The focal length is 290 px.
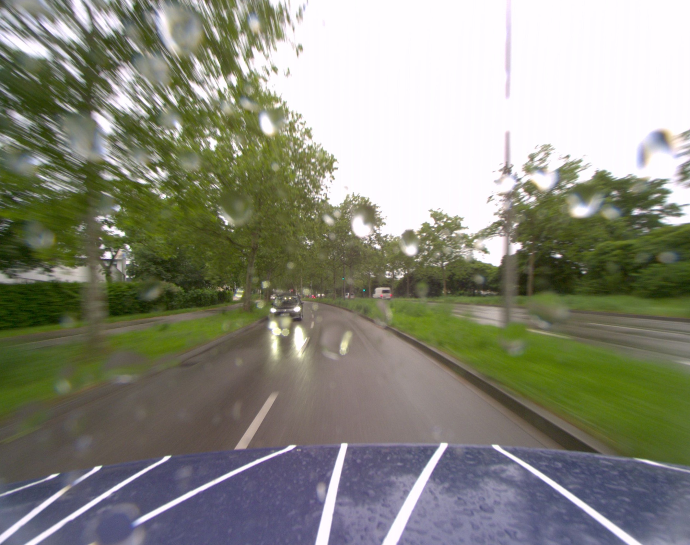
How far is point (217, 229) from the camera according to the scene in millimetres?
17014

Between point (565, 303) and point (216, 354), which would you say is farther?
point (565, 303)

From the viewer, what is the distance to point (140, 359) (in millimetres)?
7071

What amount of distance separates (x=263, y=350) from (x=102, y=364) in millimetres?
3800

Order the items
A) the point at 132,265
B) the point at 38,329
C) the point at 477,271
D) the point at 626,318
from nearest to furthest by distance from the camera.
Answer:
the point at 626,318, the point at 38,329, the point at 132,265, the point at 477,271

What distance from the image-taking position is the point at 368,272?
71.2 meters

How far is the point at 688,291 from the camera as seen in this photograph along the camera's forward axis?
1870 centimetres

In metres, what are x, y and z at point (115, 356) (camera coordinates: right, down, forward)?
(-5.94, 2.18, 7.47)

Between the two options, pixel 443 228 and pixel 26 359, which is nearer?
pixel 26 359

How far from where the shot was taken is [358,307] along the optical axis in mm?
21533

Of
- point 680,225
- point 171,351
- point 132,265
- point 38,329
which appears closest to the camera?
point 171,351

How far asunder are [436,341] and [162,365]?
6836mm

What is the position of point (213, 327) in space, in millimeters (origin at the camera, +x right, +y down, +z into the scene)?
(-5929, 2487, 13070)

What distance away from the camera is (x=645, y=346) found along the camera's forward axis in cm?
754

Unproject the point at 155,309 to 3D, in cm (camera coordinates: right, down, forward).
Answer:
(-1648, 327, 2536)

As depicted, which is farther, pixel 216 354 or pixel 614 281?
pixel 614 281

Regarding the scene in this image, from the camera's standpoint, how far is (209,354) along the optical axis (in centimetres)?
897

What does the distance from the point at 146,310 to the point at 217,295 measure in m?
26.2

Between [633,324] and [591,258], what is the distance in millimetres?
19415

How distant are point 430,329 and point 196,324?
37.5 feet

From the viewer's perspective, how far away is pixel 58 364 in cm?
567

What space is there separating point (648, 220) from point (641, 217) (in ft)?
4.60

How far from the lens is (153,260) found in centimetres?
3398
